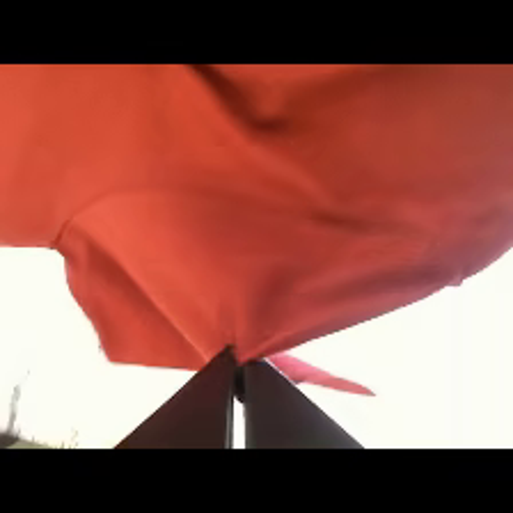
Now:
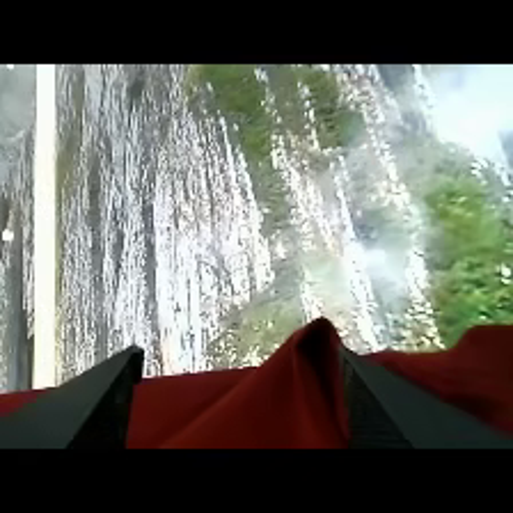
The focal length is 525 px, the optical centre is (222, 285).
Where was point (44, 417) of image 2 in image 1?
on the gripper
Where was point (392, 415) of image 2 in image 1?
on the gripper
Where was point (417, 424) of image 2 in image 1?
on the gripper
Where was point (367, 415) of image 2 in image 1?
on the gripper
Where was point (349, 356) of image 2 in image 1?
on the gripper
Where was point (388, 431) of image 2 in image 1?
on the gripper
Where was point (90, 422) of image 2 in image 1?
on the gripper
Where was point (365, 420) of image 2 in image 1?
on the gripper
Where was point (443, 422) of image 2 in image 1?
on the gripper
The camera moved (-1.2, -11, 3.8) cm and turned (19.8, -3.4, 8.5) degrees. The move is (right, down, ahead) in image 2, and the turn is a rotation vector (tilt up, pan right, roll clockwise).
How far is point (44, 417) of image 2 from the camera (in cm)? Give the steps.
In image 1: it moves with the camera, so can't triangulate
Depth ≈ 11.0 cm
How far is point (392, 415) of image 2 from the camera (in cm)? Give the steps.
In image 1: it moves with the camera, so can't triangulate
Depth ≈ 12.1 cm
